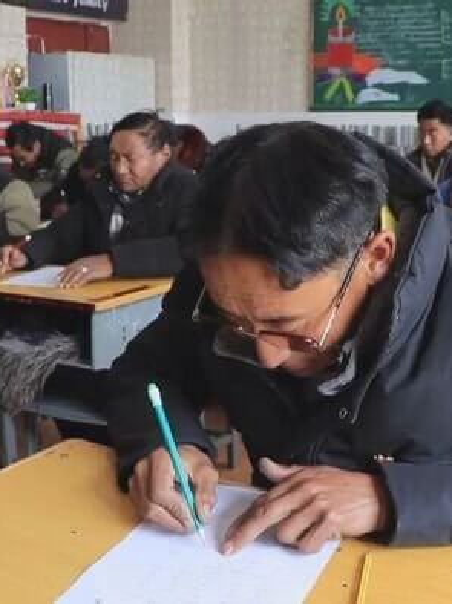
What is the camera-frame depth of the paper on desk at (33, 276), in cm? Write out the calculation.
Opposite edges: (3, 279), (59, 279)
Physical size across the line of sight ~ 17.1 cm
Apparent size = 59 - 3 = 56 px
Focal length ~ 910 px
Distance from the camera = focal length * physical size / apparent size = 910 * 17.1 / 56 = 277.9 cm
